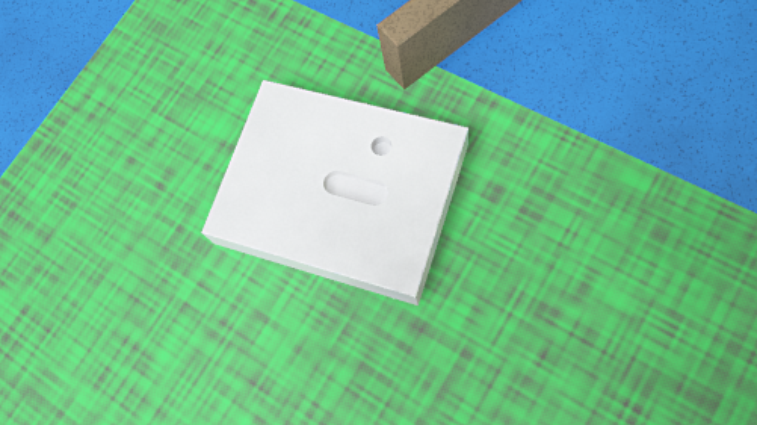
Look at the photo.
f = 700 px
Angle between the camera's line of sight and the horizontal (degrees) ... 70 deg
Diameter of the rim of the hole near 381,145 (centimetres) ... 0.8 centimetres
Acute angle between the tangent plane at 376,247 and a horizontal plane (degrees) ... 0 deg
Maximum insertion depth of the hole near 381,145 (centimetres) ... 0.5 centimetres
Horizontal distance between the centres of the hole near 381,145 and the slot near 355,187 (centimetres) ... 1.9 centimetres
